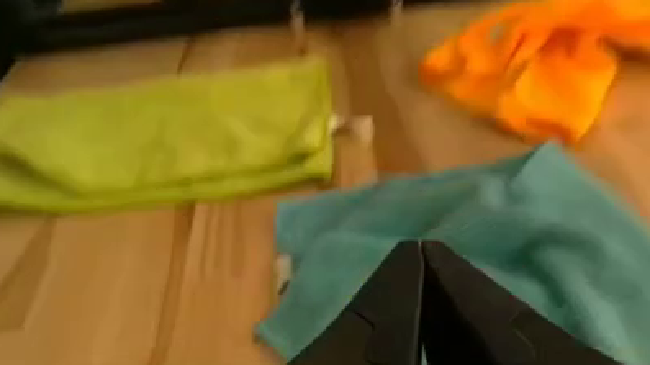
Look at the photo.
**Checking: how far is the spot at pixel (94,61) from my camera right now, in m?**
0.572

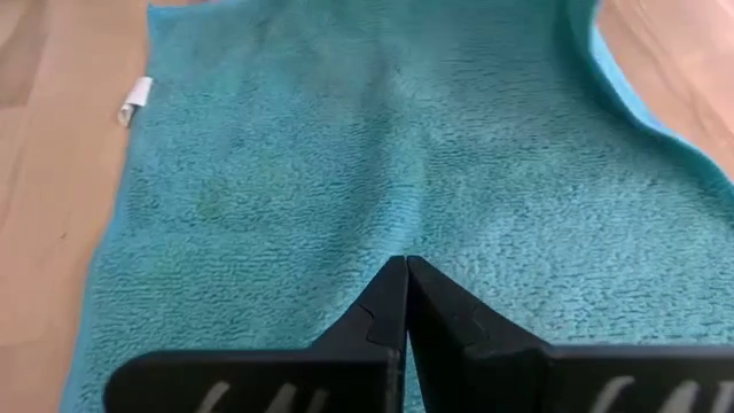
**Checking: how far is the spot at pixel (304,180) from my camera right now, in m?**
0.173

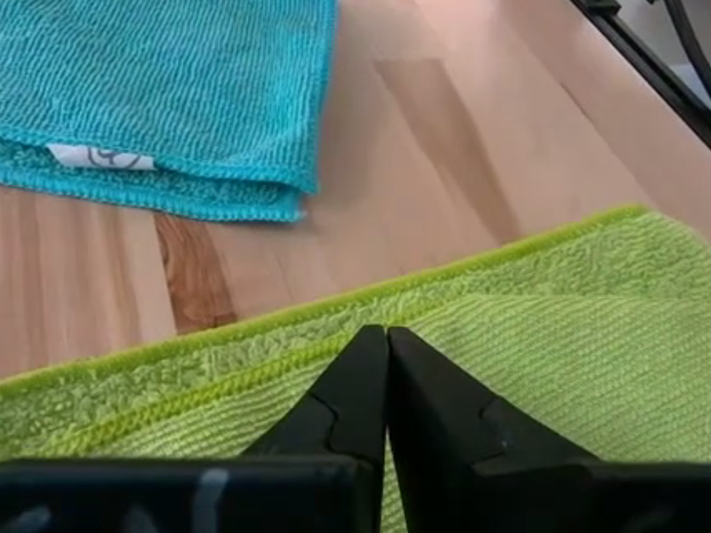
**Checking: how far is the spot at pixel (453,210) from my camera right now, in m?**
0.180

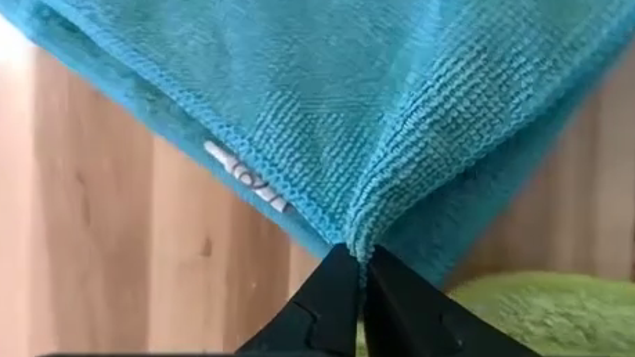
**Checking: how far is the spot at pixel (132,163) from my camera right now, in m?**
0.138

